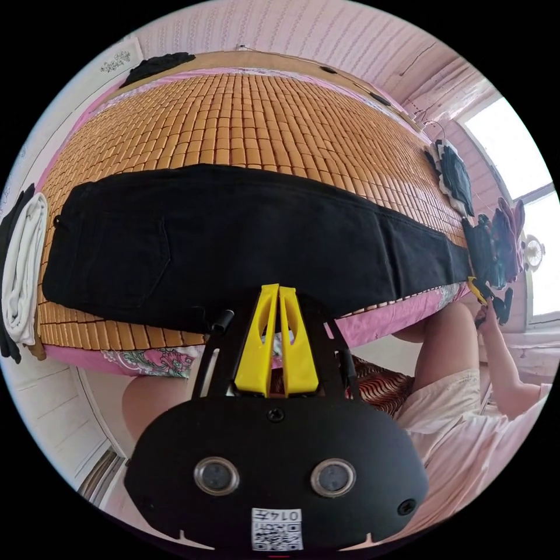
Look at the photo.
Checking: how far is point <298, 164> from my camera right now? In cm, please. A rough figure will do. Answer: 24 cm
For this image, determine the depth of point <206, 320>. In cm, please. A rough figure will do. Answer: 18 cm
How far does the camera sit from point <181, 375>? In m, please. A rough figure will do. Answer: 0.19 m
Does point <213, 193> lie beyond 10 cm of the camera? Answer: yes
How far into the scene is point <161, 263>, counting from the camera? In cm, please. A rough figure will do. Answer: 16 cm
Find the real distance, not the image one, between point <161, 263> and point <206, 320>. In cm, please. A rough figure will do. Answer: 9 cm
